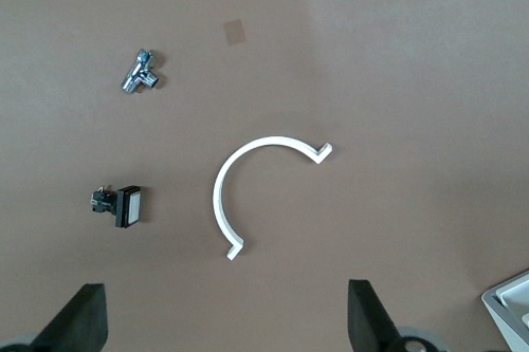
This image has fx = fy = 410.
The metal fitting at x=140, y=71: how do the jaws need to move on all three axes to get there? Roughly is fine.
Answer: In gripper coordinates, the offset from the fingertips to the metal fitting at x=140, y=71 is 14 centimeters to the left, 11 centimeters up and 38 centimeters forward.
Is the white curved strip at x=218, y=193 inside 20 centimeters of the manipulator's finger tips?
Answer: nope
what's the forward distance to the black clip at x=121, y=205 from the fingertips along the approach axis
Roughly is fine.
Answer: Measured along the approach axis, the fingertips are short of the black clip at x=121, y=205 by 36 centimeters.
How far to the side of the end effector does the black clip at x=121, y=205 lie? Roughly is fine.
Answer: The side offset from the fingertips to the black clip at x=121, y=205 works out to 16 centimeters to the left.
